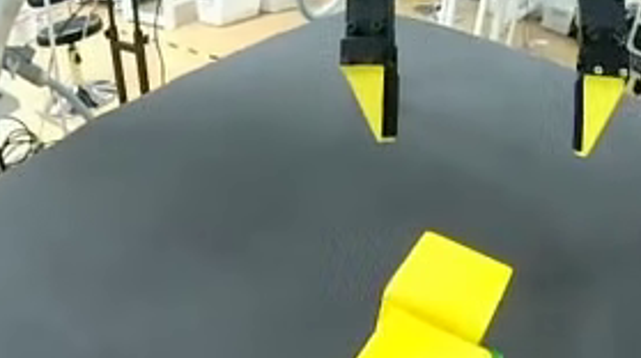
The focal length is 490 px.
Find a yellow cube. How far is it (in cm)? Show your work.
Position in the image: (446, 285)
Edges: (398, 268), (496, 310)
Span in pixels = √((496 - 398)² + (310 - 268)²) = 107 px
Physical span ≈ 3.1 cm
Depth = focal length × physical span / span in pixels = 490 × 3.1 / 107 = 14.2 cm
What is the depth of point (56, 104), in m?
1.763
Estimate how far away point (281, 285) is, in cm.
24.9
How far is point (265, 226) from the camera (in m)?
0.281
